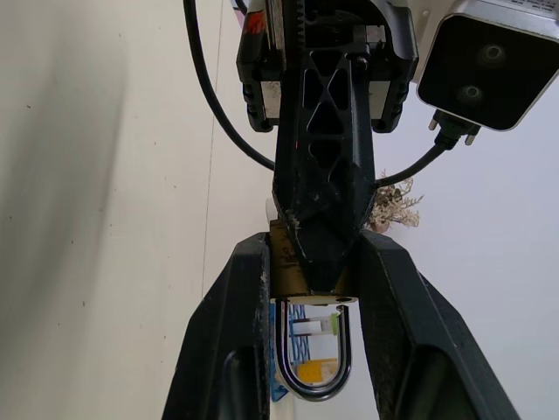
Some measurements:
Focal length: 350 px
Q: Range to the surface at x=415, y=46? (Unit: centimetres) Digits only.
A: 12
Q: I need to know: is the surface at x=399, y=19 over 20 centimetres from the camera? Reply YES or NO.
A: NO.
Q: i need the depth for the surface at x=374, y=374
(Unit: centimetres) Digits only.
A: 7
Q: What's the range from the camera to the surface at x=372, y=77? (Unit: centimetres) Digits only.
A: 12
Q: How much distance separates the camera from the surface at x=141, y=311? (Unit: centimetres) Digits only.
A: 26
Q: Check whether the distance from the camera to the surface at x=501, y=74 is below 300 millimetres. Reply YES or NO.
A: YES.
